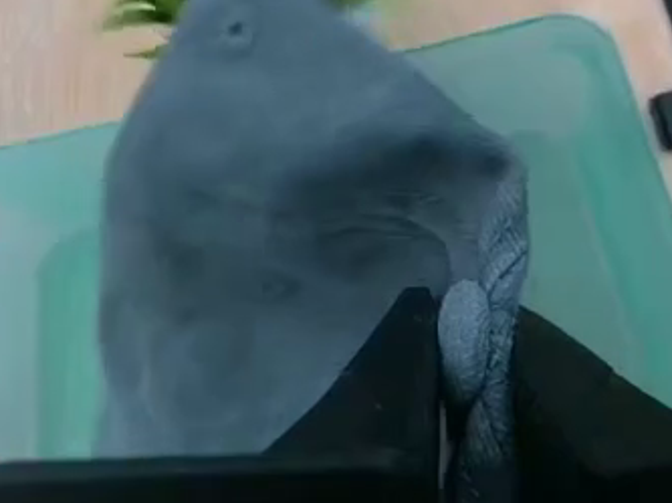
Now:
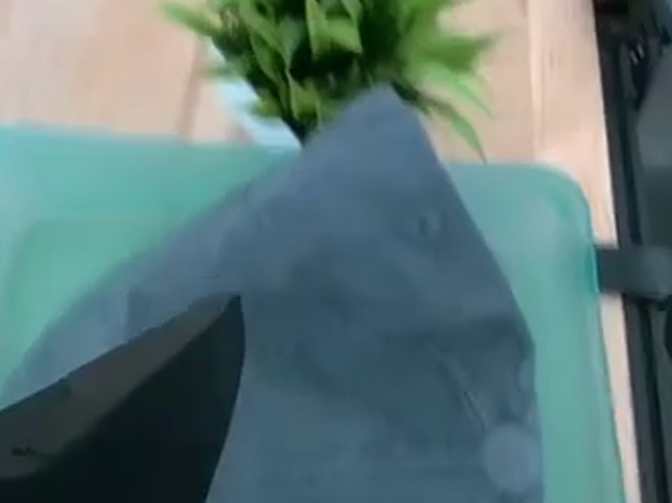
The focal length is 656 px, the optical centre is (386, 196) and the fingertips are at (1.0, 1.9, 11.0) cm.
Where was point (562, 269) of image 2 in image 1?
[605, 134]
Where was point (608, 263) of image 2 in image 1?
out of view
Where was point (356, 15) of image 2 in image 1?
out of view
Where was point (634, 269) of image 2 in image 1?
out of view
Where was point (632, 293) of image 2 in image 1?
out of view
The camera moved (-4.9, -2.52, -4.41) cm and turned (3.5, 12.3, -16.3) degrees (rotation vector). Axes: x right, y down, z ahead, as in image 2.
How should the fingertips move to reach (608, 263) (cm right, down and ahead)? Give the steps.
Same point in image 1: out of view, so can't triangulate
Depth by eye ≈ 34.2 cm
Right of the camera = (x - centre x) × depth / focal length = (608 - 386) × 34.2 / 656 = 11.6 cm
Down from the camera = (y - centre y) × depth / focal length = (263 - 196) × 34.2 / 656 = 3.5 cm
From the fingertips = (right, down, depth) - fingertips = (11.6, 3.5, 34.2) - (1.0, 1.9, 11.0) = (10.6, 1.6, 23.2) cm
Between the fingers? no
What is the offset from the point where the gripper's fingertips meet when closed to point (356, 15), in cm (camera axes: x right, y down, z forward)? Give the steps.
Same point in image 1: out of view, so can't triangulate
Depth by eye ≈ 22.2 cm
Right of the camera = (x - centre x) × depth / focal length = (356 - 386) × 22.2 / 656 = -1.0 cm
Down from the camera = (y - centre y) × depth / focal length = (15 - 196) × 22.2 / 656 = -6.1 cm
From the fingertips = (right, down, depth) - fingertips = (-1.0, -6.1, 22.2) - (1.0, 1.9, 11.0) = (-2.0, -8.0, 11.2) cm
Between the fingers? no
